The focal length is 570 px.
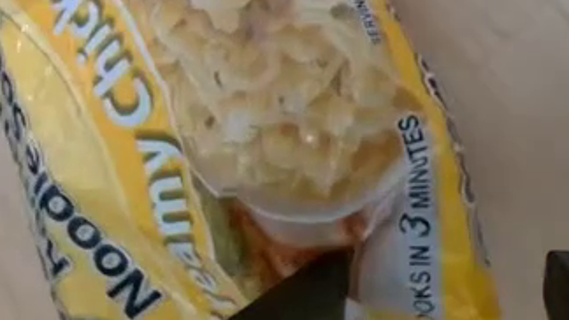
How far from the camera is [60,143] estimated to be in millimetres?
115

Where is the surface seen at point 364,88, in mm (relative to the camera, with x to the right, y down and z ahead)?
(13, -11, 91)

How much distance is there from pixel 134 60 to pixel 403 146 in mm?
50

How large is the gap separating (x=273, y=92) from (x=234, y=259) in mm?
29

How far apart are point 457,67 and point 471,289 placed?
5.5 cm

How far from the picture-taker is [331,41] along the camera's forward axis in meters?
0.093

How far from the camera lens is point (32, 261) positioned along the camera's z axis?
0.212m

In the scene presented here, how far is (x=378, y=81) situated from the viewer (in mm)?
91

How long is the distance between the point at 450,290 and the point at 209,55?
57 millimetres

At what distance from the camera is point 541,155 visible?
118mm

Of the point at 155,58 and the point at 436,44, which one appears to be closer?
the point at 155,58

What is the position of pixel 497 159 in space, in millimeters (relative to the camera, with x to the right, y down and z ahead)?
(49, 0, 123)

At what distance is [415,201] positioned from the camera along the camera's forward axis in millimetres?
92

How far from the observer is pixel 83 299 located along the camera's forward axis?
11.9 cm

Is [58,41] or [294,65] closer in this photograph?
[294,65]

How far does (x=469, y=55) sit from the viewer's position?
12.4 cm

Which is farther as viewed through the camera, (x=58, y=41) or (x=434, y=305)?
(x=58, y=41)

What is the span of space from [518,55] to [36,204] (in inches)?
4.11

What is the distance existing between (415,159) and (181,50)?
0.142 ft

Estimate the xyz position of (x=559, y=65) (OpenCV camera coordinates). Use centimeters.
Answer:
(5.9, -2.0, 11.4)

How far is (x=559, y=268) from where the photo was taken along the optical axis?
0.091 meters
